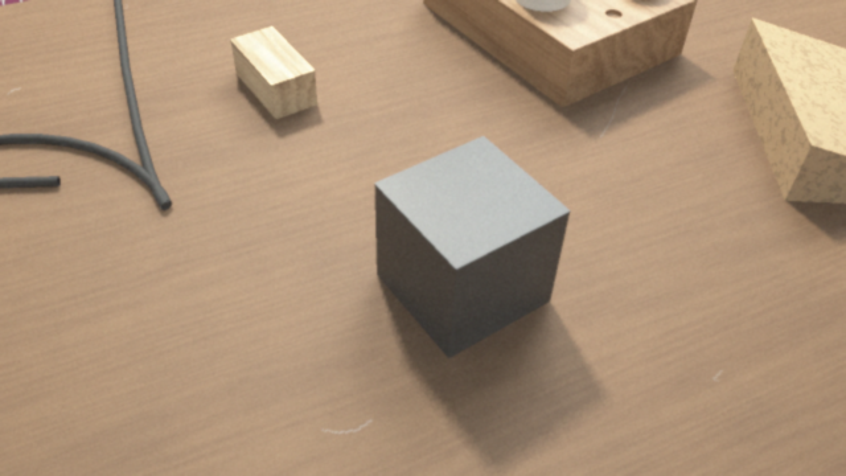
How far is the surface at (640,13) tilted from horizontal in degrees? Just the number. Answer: 1
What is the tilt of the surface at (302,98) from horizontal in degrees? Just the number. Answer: 90
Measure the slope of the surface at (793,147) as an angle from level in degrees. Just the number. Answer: 90
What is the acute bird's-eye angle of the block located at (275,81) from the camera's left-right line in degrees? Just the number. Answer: 56
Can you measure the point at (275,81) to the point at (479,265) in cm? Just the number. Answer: 19
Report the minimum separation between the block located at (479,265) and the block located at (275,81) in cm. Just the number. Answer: 13
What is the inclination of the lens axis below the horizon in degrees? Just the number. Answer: 46
